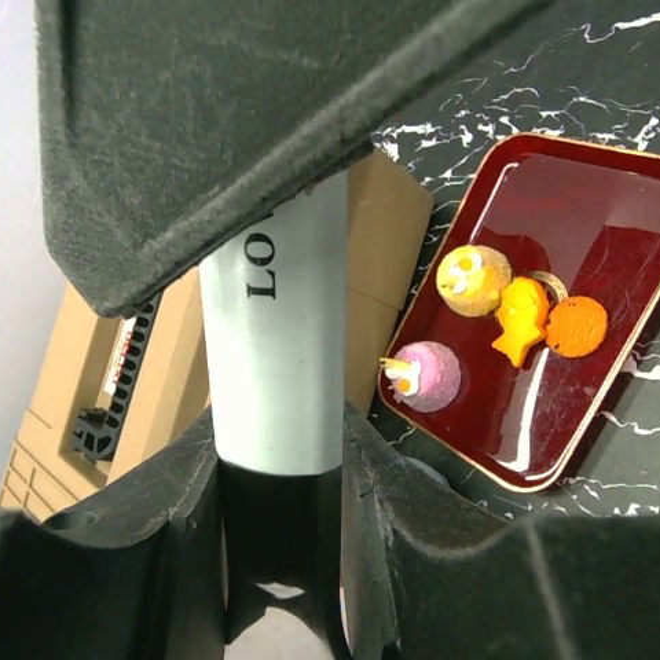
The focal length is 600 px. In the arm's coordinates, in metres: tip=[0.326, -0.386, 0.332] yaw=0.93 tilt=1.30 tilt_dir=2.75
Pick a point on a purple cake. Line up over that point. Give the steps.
Purple cake: at (421, 370)
Where the gripper would land: (629, 483)
Offset right in the image: about -0.123 m
Offset up in the image: about 0.090 m
Image right, in the arm's axes = (cos(yaw), sin(yaw)) = (cos(0.93), sin(0.93)) = (0.598, 0.802)
Image up, in the arm's axes = (-sin(yaw), cos(yaw)) = (-0.802, 0.598)
Move = offset right * image right + offset up * image up = -0.123 * (0.598, 0.802) + 0.090 * (-0.802, 0.598) = (-0.146, -0.045) m
Target = tip + move = (0.326, -0.386) + (-0.146, -0.045) = (0.180, -0.431) m
Distance to move = sqrt((-0.146)^2 + (-0.045)^2) = 0.153 m
Lined up before moving (within 0.02 m)? 0.153 >= 0.02, so no
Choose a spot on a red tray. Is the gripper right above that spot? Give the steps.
Red tray: at (587, 209)
Where the gripper would land: (629, 483)
Offset right in the image: about 0.006 m, after correcting for the viewing angle (in raw pixels, the point is left of the landing spot)
Offset up in the image: about 0.191 m
Image right, in the arm's axes = (cos(yaw), sin(yaw)) = (cos(0.93), sin(0.93)) = (0.598, 0.802)
Image up, in the arm's axes = (-sin(yaw), cos(yaw)) = (-0.802, 0.598)
Move = offset right * image right + offset up * image up = 0.006 * (0.598, 0.802) + 0.191 * (-0.802, 0.598) = (-0.150, 0.119) m
Target = tip + move = (0.326, -0.386) + (-0.150, 0.119) = (0.176, -0.267) m
Distance to move = sqrt((-0.150)^2 + 0.119^2) = 0.191 m
Lined up (within 0.02 m)? 0.191 >= 0.02, so no
